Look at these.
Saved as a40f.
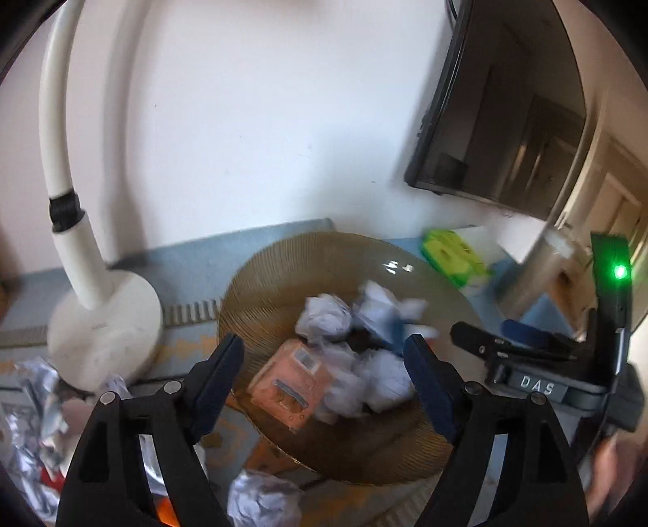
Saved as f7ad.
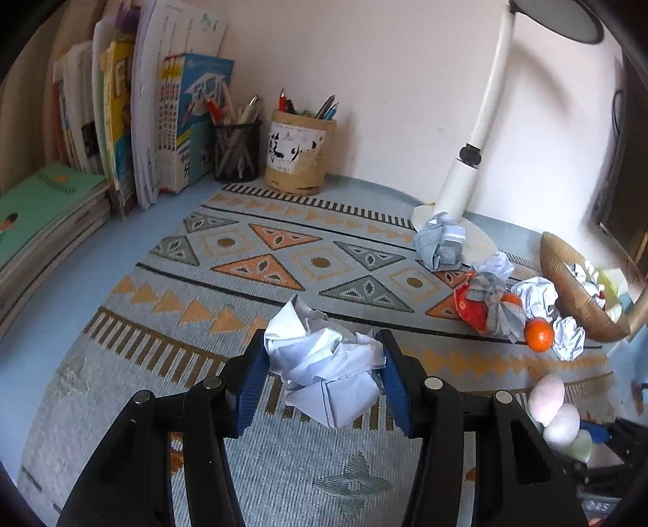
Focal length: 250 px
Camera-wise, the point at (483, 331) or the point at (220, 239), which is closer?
The point at (483, 331)
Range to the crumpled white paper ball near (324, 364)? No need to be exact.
10 cm
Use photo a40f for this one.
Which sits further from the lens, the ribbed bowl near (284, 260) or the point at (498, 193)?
The point at (498, 193)
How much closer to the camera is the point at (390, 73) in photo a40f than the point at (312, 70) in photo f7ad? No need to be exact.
7 cm
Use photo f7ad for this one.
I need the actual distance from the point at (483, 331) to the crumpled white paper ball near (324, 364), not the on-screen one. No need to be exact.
17 cm
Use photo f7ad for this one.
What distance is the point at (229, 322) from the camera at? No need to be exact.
17 cm
